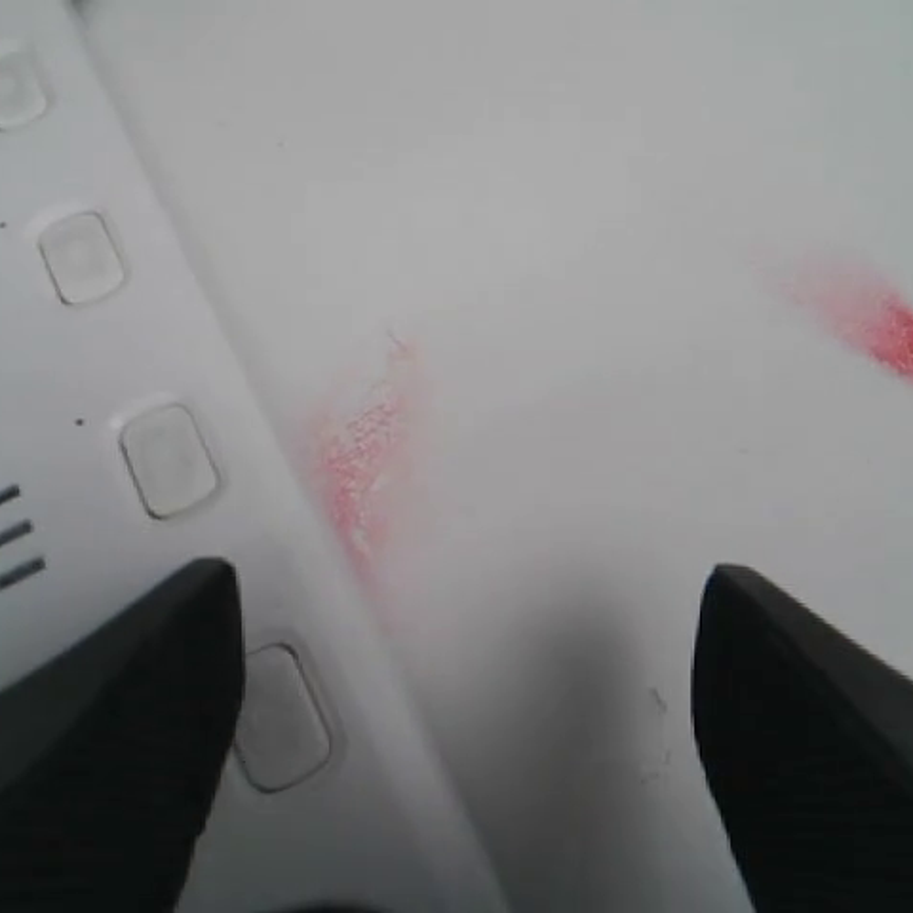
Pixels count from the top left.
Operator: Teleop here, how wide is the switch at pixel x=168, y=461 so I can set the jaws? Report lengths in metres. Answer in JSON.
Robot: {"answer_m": 0.012}
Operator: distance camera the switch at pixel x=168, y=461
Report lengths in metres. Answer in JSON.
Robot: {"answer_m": 0.142}
